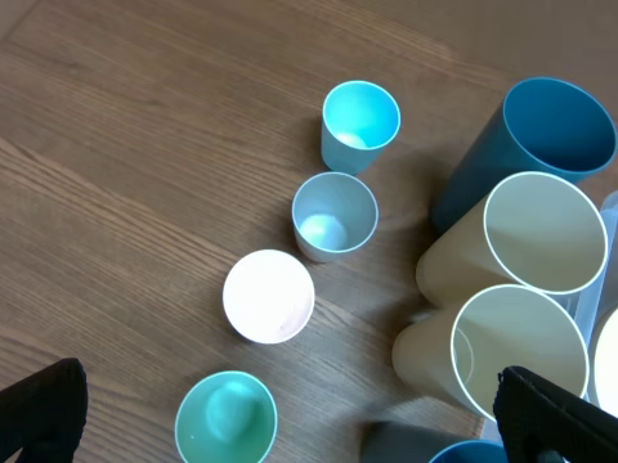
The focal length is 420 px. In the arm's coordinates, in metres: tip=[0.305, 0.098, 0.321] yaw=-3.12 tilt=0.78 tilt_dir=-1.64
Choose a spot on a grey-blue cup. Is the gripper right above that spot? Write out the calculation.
Grey-blue cup: at (335, 211)
Where the gripper would land: (262, 373)
Offset right in the picture ≈ 0.070 m
Offset up in the picture ≈ 0.163 m
Picture right, in the arm's axes = (cos(yaw), sin(yaw)) = (cos(-3.12), sin(-3.12)) = (-1.000, -0.022)
Picture up, in the arm's axes = (-sin(yaw), cos(yaw)) = (0.022, -1.000)
Move = offset right × picture right + offset up × picture up = 0.070 × (-1.000, -0.022) + 0.163 × (0.022, -1.000) = (-0.066, -0.165) m
Goal = tip + move = (0.305, 0.098) + (-0.066, -0.165) = (0.239, -0.067) m
Distance to move = √((-0.066)² + (-0.165)²) = 0.178 m
Lined up (within 0.02 m)? 0.178 ≥ 0.02, so no
